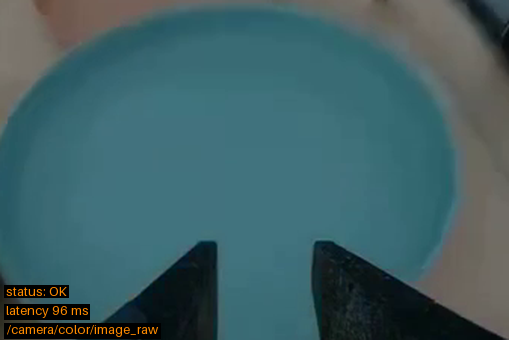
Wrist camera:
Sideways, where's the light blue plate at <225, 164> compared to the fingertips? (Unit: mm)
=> 12 mm left
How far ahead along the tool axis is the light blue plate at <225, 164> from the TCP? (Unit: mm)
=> 126 mm
